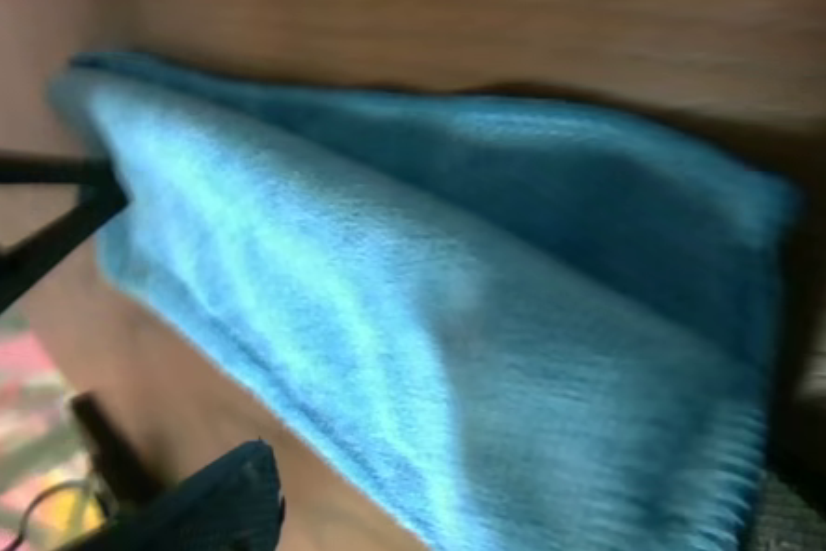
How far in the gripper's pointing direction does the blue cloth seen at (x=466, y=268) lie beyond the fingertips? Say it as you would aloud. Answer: two centimetres
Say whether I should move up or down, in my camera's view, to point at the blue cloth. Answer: up
